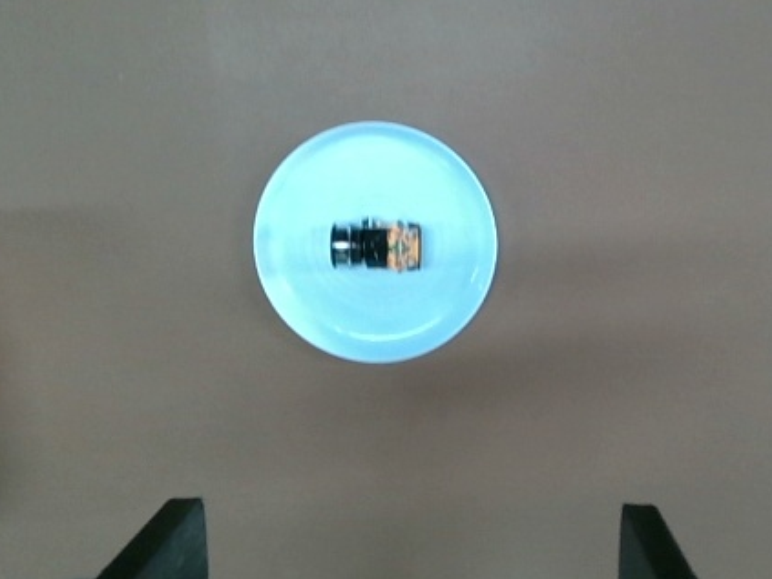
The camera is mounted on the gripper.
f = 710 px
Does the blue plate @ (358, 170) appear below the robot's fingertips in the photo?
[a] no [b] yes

a

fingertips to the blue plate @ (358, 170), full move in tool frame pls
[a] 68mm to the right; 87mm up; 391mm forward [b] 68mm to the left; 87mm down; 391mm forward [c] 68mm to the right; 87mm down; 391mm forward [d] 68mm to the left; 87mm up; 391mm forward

d

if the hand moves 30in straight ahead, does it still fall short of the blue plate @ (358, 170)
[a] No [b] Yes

a

